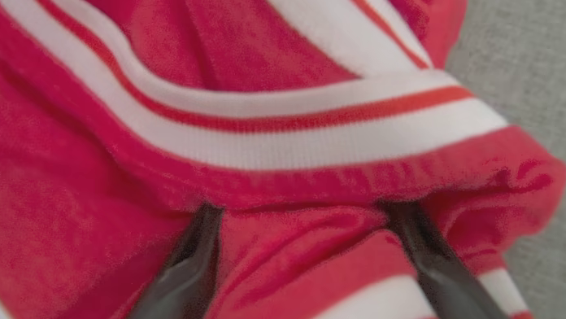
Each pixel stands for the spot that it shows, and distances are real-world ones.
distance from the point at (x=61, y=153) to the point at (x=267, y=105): 0.056 meters
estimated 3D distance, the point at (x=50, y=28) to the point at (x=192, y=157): 0.052 meters
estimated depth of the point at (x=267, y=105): 0.082 meters
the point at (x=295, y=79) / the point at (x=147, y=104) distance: 0.035 meters
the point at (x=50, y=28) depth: 0.099 meters
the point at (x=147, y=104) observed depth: 0.092 meters
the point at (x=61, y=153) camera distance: 0.101 meters
